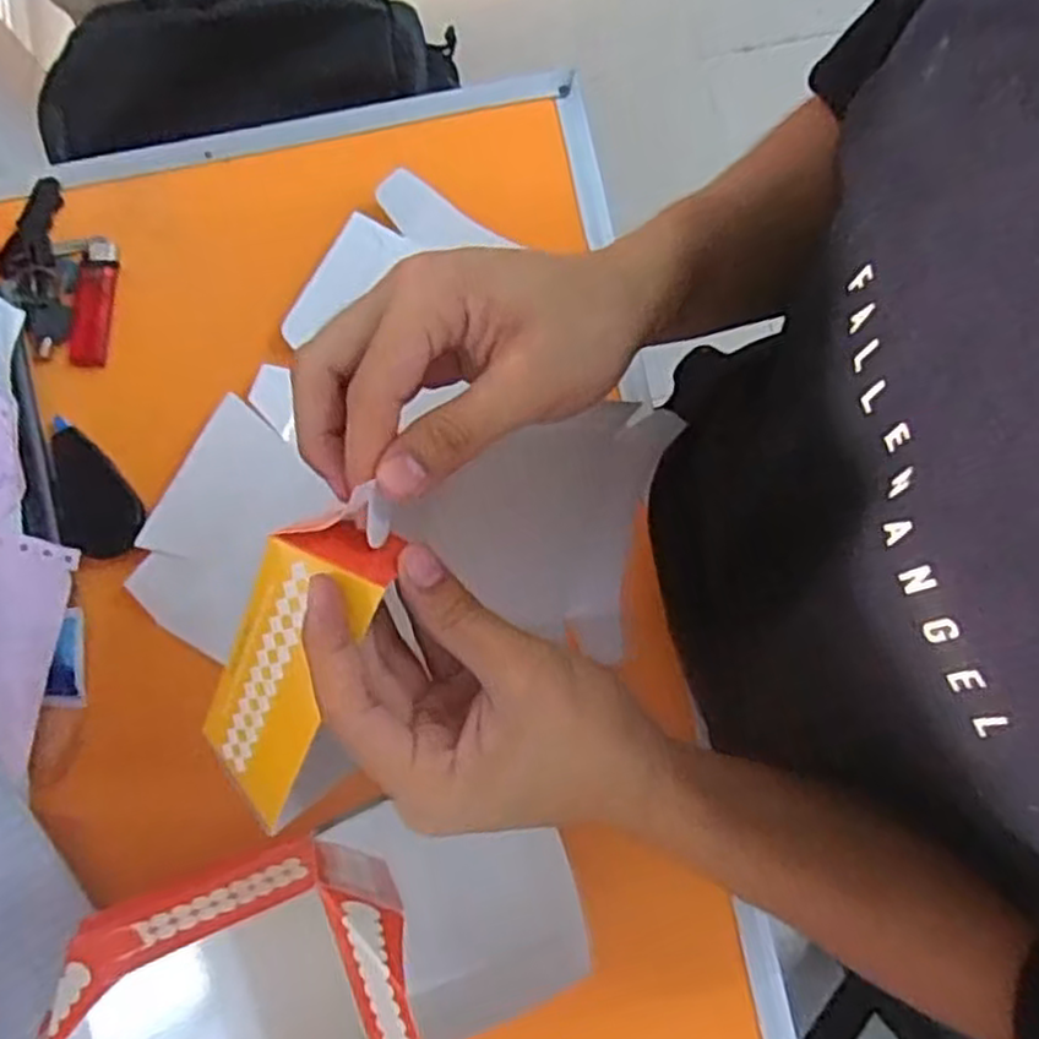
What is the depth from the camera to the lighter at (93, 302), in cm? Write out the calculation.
Edges: (102, 237), (84, 368)
Actual span parallel to the image plane ≈ 8.5 cm
Apparent span = √((102 - 84)² + (368 - 237)²) = 132 px
Focal length ≈ 890 px
Distance = focal length · actual span / apparent span = 890 · 8.5 / 132 = 57.3 cm
